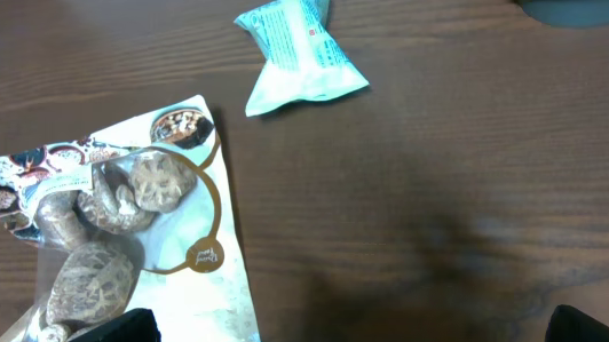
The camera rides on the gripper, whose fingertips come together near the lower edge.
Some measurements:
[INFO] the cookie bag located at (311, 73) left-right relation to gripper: left
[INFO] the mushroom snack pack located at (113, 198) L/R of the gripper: left
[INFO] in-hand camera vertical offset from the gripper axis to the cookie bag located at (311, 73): 0.037 m up
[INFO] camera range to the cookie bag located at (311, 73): 0.257 m
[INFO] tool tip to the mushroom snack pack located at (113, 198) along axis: 0.134 m
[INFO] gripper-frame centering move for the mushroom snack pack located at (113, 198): 0.135 m left; 0.028 m down
